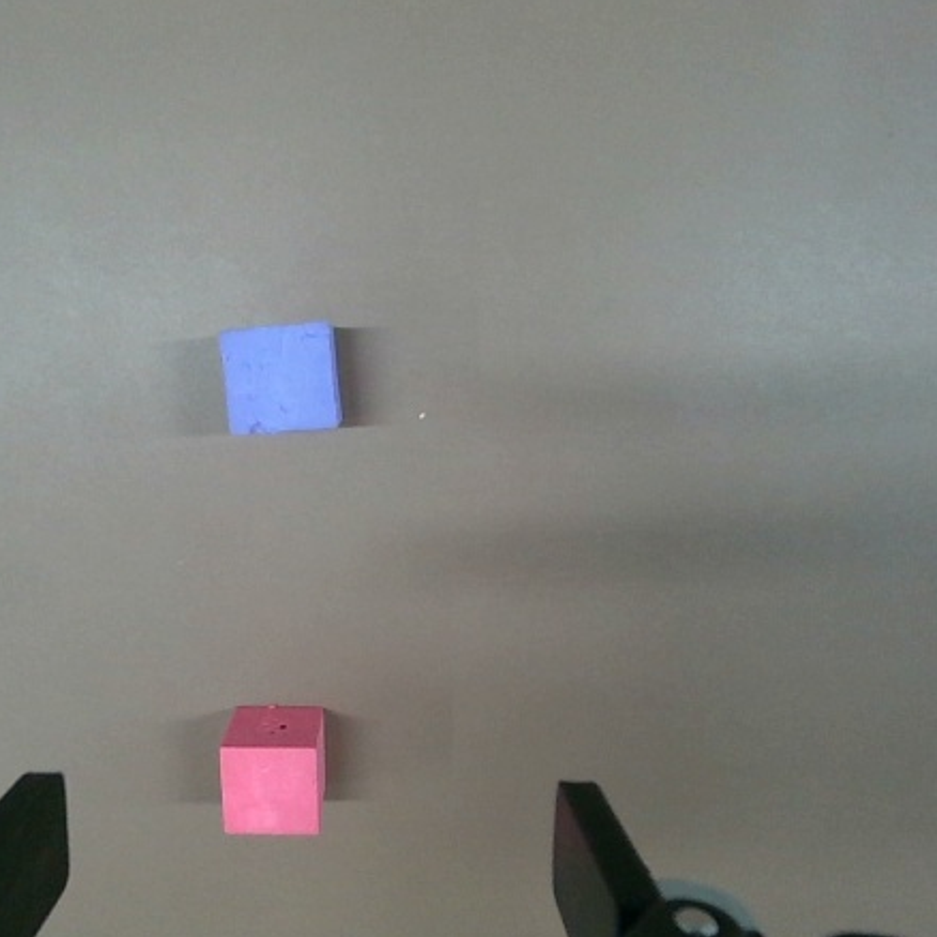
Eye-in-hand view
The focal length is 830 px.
1. How wide is the block located at (274,741), so I know how far to open the claw, in inches?
2.5
